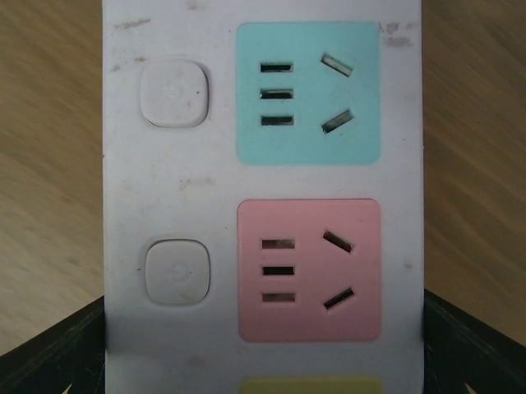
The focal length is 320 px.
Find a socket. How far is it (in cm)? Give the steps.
Location: (309, 258)
Edge pixels: (238, 270), (380, 270)
Size in pixels = 380 - 238 = 142 px
Actual size ≈ 3.2 cm
Distance = focal length · actual size / size in pixels = 320 · 3.2 / 142 = 7.2 cm
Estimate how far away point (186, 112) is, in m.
0.072
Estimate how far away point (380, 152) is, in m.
0.073
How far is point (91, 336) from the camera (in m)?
0.067
